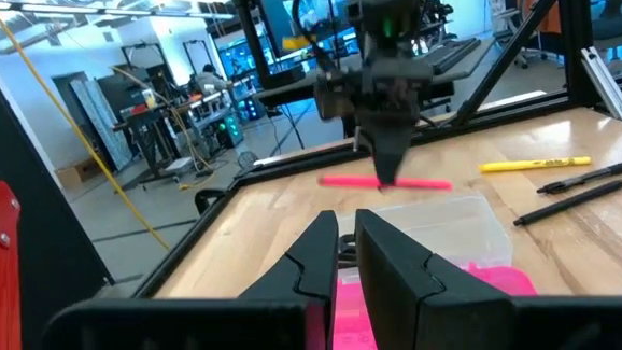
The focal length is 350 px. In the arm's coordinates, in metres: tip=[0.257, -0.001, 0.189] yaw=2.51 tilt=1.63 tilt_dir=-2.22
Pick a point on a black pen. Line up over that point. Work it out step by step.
Black pen: at (612, 186)
Where the gripper would land: below the picture
Error right in the picture ≈ 0.297 m
Error up in the picture ≈ 0.275 m
Picture right, in the arm's axes = (cos(yaw), sin(yaw)) = (cos(2.51), sin(2.51)) = (-0.807, 0.590)
Picture up, in the arm's axes = (-sin(yaw), cos(yaw)) = (-0.590, -0.807)
Move = error right × picture right + error up × picture up = 0.297 × (-0.807, 0.590) + 0.275 × (-0.590, -0.807) = (-0.402, -0.047) m
Goal = tip + move = (0.257, -0.001) + (-0.402, -0.047) = (-0.145, -0.048) m
Length of the move = √((-0.402)² + (-0.047)²) = 0.405 m
Lined up already (within 0.02 m)? 0.405 ≥ 0.02, so no
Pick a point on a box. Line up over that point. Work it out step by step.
Box: at (452, 222)
Where the gripper would land: below the picture
Error right in the picture ≈ 0.114 m
Error up in the picture ≈ 0.286 m
Picture right, in the arm's axes = (cos(yaw), sin(yaw)) = (cos(2.51), sin(2.51)) = (-0.807, 0.590)
Picture up, in the arm's axes = (-sin(yaw), cos(yaw)) = (-0.590, -0.807)
Move = error right × picture right + error up × picture up = 0.114 × (-0.807, 0.590) + 0.286 × (-0.590, -0.807) = (-0.261, -0.164) m
Goal = tip + move = (0.257, -0.001) + (-0.261, -0.164) = (-0.004, -0.165) m
Length of the move = √((-0.261)² + (-0.164)²) = 0.308 m
Lined up already (within 0.02 m)? 0.308 ≥ 0.02, so no
